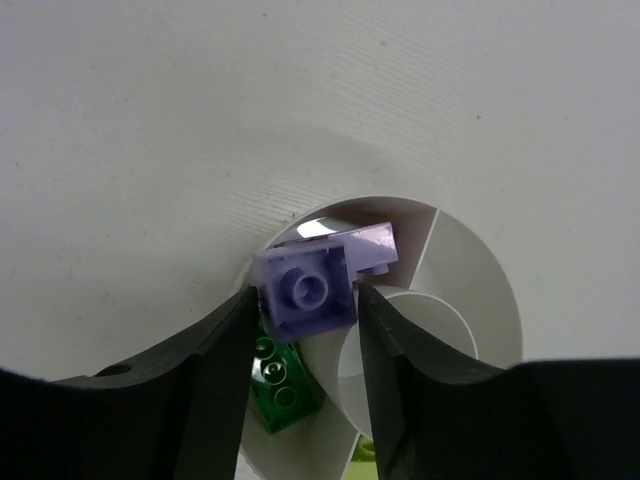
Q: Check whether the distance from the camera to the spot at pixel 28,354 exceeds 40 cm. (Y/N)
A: N.
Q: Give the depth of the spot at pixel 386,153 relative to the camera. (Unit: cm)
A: 28.4 cm.
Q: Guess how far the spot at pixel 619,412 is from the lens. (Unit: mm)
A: 31 mm.
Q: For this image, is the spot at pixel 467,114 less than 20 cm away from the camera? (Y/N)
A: N.
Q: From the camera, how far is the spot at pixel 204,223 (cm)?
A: 25.3 cm.
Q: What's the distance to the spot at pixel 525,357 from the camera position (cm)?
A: 30.4 cm.
